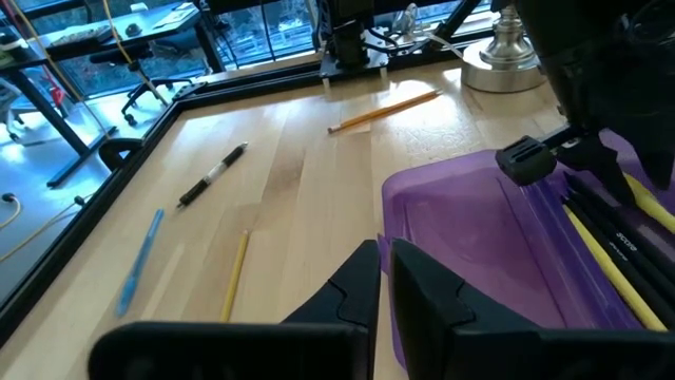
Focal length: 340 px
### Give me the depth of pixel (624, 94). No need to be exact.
9 inches

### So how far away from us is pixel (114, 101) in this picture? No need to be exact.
135 inches

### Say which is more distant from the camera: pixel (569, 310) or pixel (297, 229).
pixel (297, 229)

